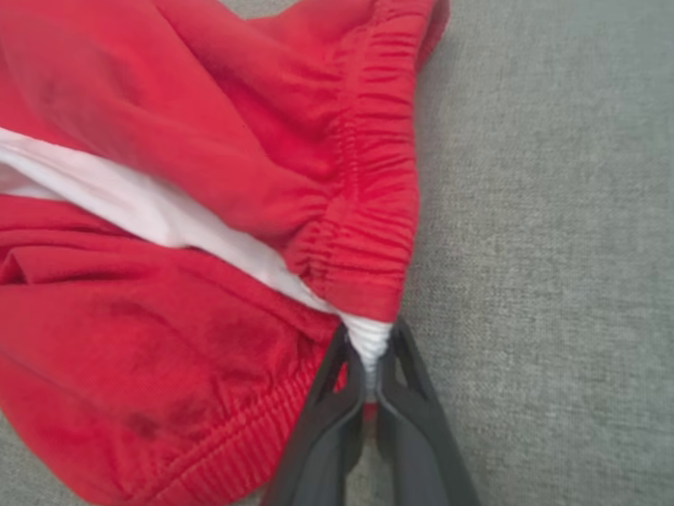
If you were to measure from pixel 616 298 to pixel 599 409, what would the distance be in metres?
0.027

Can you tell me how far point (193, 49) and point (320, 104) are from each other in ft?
0.167

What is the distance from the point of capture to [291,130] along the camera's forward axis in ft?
0.460

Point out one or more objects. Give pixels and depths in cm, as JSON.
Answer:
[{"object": "garment", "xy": [93, 132], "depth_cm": 13.2}]

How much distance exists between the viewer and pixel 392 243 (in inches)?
4.16

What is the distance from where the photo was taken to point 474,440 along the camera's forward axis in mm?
99

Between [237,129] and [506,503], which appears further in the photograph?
[237,129]

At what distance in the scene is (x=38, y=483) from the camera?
0.136m

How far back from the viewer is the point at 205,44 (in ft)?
0.504

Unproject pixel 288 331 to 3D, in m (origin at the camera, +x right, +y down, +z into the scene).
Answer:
(-0.013, 0.020, 0.118)

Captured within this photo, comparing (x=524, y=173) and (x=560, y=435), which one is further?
(x=524, y=173)

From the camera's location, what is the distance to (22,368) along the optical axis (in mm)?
130

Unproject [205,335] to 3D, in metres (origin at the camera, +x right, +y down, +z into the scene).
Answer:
(-0.033, 0.021, 0.118)

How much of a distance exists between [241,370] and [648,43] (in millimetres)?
153

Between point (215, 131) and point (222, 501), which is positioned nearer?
point (222, 501)

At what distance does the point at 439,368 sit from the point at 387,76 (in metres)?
0.081

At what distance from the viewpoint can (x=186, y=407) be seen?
0.364 ft

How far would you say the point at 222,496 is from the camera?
0.359 ft
